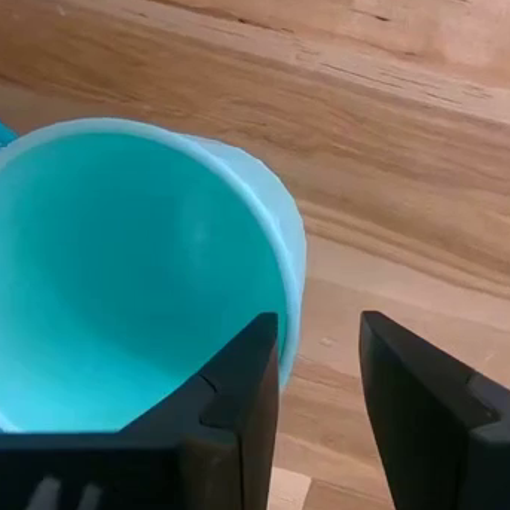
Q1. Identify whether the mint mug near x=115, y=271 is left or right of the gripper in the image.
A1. left

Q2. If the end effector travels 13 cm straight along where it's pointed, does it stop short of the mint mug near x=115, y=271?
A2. No.

